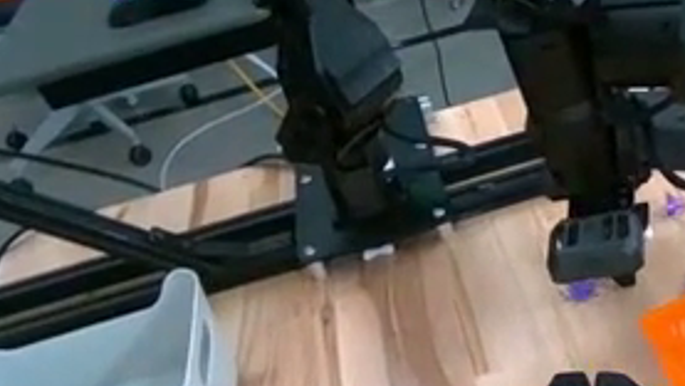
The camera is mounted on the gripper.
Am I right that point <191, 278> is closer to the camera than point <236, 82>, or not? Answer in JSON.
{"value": true}
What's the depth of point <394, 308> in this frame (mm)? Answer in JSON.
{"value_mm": 597}
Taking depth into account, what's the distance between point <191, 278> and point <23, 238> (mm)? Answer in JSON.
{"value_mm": 333}
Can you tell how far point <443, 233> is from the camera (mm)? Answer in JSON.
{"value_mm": 651}
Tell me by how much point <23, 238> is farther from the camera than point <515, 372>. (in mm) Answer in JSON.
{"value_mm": 334}
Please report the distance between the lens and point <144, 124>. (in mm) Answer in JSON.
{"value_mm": 3056}
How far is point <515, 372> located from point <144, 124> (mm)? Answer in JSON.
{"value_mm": 2689}
